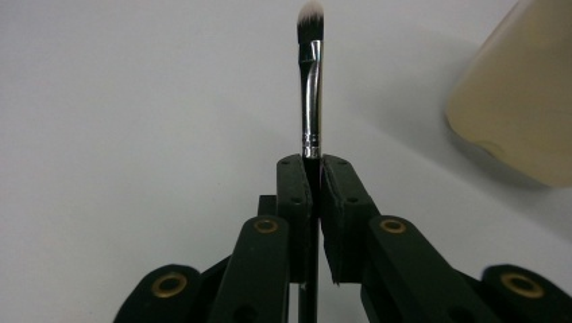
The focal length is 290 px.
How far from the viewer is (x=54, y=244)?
0.542 ft

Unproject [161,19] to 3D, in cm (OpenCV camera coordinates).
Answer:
(-9.4, -10.7, 22.0)

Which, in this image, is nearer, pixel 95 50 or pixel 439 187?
pixel 439 187

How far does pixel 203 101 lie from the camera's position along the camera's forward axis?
0.19 m

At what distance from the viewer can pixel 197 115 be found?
0.622 feet

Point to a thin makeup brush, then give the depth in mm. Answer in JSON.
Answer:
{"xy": [312, 81], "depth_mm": 95}

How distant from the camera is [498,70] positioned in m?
0.13

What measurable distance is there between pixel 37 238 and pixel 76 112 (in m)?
0.08

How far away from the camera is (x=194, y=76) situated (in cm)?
20.0

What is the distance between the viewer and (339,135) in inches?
7.06

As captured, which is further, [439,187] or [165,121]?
[165,121]

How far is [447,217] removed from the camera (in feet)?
0.52

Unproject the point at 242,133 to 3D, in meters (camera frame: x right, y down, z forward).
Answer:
(-0.027, -0.017, 0.183)

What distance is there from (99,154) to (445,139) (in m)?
0.21

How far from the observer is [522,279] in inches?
2.03

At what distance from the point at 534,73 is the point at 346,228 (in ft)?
0.35

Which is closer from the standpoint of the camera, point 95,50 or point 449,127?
point 449,127

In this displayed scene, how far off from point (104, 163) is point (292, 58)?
13.9 centimetres
